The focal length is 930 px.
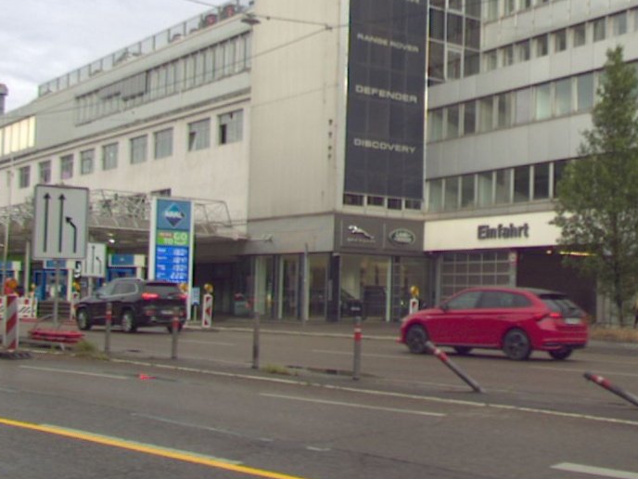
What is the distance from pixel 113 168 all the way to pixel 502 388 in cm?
5607

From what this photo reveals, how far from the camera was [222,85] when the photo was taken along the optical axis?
54.3 meters

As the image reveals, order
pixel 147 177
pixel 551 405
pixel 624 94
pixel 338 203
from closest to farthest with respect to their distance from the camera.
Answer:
pixel 551 405 < pixel 624 94 < pixel 338 203 < pixel 147 177

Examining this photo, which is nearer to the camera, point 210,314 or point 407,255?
point 210,314

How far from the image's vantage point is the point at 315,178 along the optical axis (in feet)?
149

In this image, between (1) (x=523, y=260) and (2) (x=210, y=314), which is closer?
(2) (x=210, y=314)

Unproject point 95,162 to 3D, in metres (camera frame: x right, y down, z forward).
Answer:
(-15.92, -5.39, 68.78)

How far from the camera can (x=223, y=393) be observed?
12.6 meters

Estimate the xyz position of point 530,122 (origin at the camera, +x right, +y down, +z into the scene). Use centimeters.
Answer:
(1072, -576, 4598)

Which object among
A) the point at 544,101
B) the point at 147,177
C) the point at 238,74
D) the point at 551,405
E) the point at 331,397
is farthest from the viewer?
the point at 147,177

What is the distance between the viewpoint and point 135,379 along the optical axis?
15.0m

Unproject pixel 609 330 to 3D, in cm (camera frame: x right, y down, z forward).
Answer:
(564, 169, 1745)

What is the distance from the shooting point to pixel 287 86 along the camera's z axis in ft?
157

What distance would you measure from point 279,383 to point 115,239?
3839 cm

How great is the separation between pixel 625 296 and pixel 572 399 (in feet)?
69.6

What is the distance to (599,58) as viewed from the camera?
3734cm

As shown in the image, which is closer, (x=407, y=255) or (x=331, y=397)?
(x=331, y=397)

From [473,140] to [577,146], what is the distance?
6.83 metres

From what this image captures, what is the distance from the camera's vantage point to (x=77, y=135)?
71723 mm

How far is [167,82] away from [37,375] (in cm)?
4915

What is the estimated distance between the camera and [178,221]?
43.7 m

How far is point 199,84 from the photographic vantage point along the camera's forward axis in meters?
56.5

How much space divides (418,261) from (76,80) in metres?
37.6
